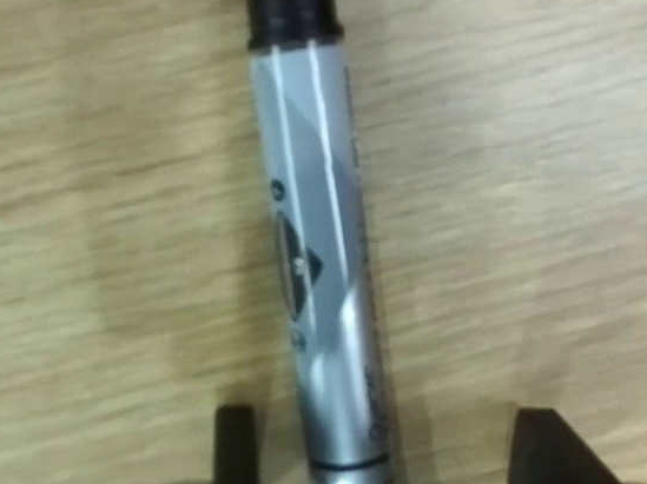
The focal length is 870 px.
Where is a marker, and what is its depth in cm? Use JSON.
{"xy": [301, 93], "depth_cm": 13.9}
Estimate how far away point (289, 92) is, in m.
0.139
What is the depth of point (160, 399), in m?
0.167
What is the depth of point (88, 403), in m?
0.166
